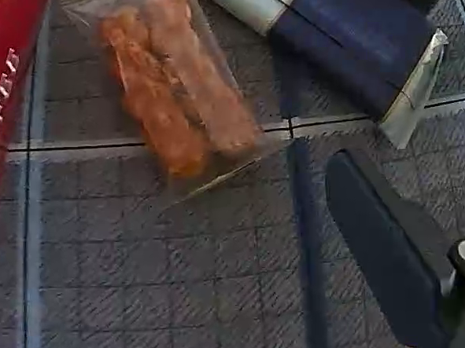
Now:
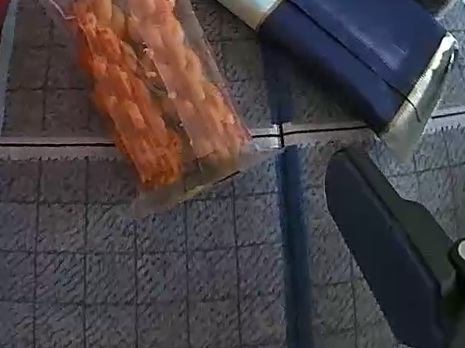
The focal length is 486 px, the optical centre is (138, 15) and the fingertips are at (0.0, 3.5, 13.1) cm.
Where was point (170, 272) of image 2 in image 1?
[198, 254]
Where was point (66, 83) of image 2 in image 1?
[98, 92]
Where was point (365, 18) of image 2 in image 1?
[361, 21]
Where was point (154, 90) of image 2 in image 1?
[177, 94]
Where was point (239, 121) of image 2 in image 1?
[253, 117]
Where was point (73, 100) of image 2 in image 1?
[105, 106]
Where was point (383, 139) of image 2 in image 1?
[381, 127]
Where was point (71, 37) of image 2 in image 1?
[101, 51]
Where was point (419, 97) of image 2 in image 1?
[413, 89]
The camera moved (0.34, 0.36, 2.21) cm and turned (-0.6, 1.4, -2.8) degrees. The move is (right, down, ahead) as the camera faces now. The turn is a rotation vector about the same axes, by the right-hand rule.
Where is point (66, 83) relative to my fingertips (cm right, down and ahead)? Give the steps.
Match in image 1: (98, 92)
Lens distortion: small
Corrected for the turn = (98, 92) rotated by (0.6, -1.4, 2.8) degrees = (82, 85)
Shift in x = 82 − 66 = 16 px
Pixels from centre = 82 − 138 = -56 px
Depth = (focal length × move right − pixels from centre × move ahead) ÷ shift = (486 × 0.34 − (-56) × 2.21) ÷ 16 = (165.24 − (-123.76)) ÷ 16 = 289 ÷ 16 = 18.1 cm
Right of the camera = (x − centre x) × depth ÷ focal length = (66 − 138) × 18.1 ÷ 486 = -2.7 cm
Down from the camera = (y − centre y) × depth ÷ focal length = (83 − 15) × 18.1 ÷ 486 = 2.5 cm
From the fingertips = (right, down, depth) − fingertips = (-2.7, 2.5, 18.1) − (0.0, 3.5, 13.1) = (-2.7, -1.0, 5.0) cm
Would the fingertips close on that exact spot? no
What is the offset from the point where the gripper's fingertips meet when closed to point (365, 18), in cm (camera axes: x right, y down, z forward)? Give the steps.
Match in image 1: (361, 21)
Lens distortion: noticeable, but triangulation still works here
Corrected for the turn = (361, 21) rotated by (0.6, -1.4, 2.8) degrees = (346, 26)
Shift in x = 346 − 365 = -19 px
Pixels from centre = 346 − 138 = 208 px
Depth = (focal length × move right − pixels from centre × move ahead) ÷ shift = (486 × 0.34 − 208 × 2.21) ÷ (-19) = (165.24 − 459.68) ÷ (-19) = -294.44 ÷ (-19) = 15.5 cm
Right of the camera ≈ 7.8 cm
Down from the camera ≈ 0.1 cm
From the fingertips = (right, down, depth) − fingertips = (7.8, 0.1, 15.5) − (0.0, 3.5, 13.1) = (7.8, -3.4, 2.4) cm
Would the fingertips close on that exact spot? no
